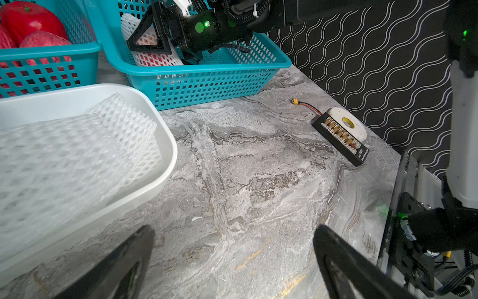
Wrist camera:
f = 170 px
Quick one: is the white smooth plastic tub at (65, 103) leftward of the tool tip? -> yes
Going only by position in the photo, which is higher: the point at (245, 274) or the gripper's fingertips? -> the gripper's fingertips
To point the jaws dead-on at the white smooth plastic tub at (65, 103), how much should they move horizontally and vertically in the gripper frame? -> left by 21.6 centimeters, then up by 3.3 centimeters
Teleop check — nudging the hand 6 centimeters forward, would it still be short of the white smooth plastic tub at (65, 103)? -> yes
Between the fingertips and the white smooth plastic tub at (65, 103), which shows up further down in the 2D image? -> the fingertips
